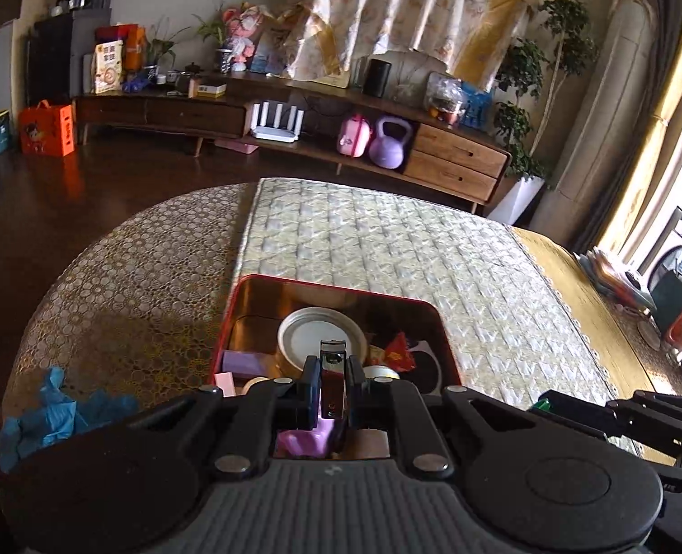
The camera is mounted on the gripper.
(1) Point to a crumpled blue glove, then give the depth in inches.
Solution: (55, 416), 6.2 inches
(2) i need the depth for the red tin box at (234, 298)
(in inches) Tell me briefly.
Solution: The estimated depth of the red tin box at (234, 298) from the camera is 9.9 inches.
(3) Is there a round patterned tablecloth in view? Reply YES or NO.
Solution: YES
